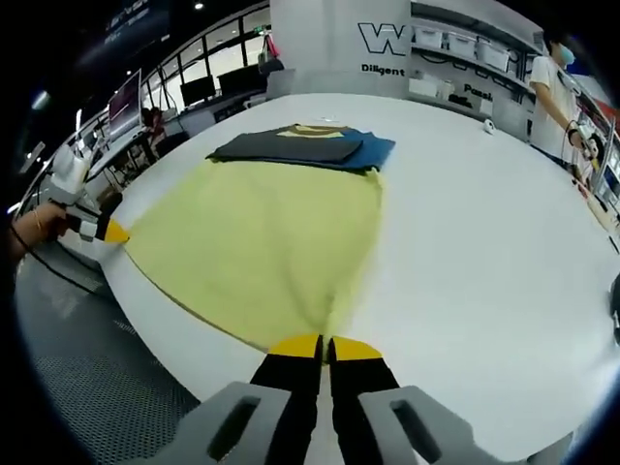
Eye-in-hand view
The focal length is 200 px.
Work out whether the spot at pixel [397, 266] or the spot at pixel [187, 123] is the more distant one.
The spot at pixel [187, 123] is deeper.
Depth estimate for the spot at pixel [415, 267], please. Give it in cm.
Approximately 16.4 cm.
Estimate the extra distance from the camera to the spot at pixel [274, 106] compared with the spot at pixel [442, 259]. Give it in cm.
Estimated 56.4 cm.
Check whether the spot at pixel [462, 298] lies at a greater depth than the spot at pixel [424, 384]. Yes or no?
Yes
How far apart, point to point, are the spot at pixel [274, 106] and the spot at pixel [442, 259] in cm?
I'd say 88.9 cm.
